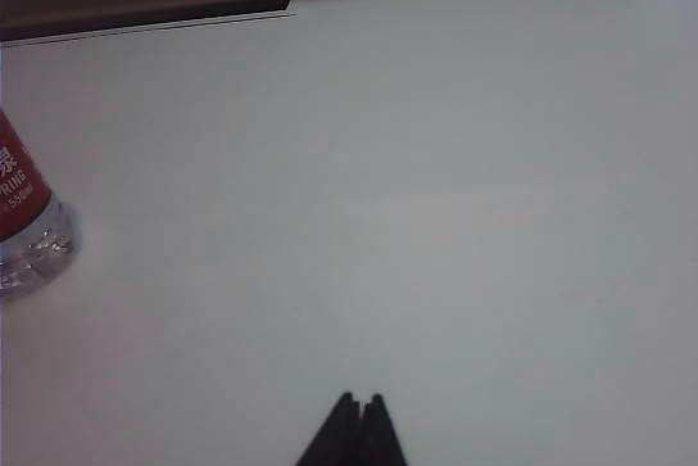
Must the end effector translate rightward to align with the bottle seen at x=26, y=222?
No.
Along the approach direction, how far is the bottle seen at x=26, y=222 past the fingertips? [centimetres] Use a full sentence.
Looking down the gripper's axis, the fingertips are behind the bottle seen at x=26, y=222 by 19.0 cm.
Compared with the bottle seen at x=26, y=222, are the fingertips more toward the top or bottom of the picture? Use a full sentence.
The fingertips are nearer the bottom of the picture than the bottle seen at x=26, y=222.
